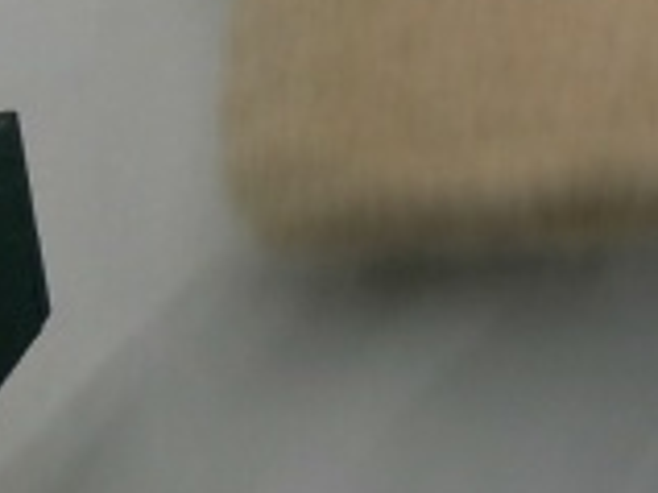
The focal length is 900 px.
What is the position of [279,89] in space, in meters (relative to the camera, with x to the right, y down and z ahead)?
(-0.006, -0.019, 0.110)

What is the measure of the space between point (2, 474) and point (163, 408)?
0.02 m

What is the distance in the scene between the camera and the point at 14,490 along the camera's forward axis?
12.3 centimetres

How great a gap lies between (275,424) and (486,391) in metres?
0.03

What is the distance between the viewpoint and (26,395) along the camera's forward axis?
0.13 meters

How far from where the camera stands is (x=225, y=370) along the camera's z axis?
0.13 meters

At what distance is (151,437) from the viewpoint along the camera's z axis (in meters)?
0.12

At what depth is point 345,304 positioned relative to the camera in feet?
0.42

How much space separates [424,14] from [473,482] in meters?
0.06

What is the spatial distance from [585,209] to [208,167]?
5.9 centimetres

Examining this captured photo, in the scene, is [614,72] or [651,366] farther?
[651,366]

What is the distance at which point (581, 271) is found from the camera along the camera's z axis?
0.13 m

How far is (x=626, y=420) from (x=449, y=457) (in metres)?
0.03

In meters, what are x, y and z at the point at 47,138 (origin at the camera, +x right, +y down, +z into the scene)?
(-0.042, -0.016, 0.139)

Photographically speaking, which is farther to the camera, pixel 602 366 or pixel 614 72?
pixel 602 366

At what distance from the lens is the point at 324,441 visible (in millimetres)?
122

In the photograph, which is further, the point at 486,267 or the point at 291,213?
the point at 486,267

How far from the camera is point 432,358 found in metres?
0.12

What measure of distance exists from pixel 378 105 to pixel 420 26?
1.1 cm

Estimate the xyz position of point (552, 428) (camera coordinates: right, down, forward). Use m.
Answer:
(0.030, 0.024, 0.120)

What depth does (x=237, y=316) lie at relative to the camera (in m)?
0.13
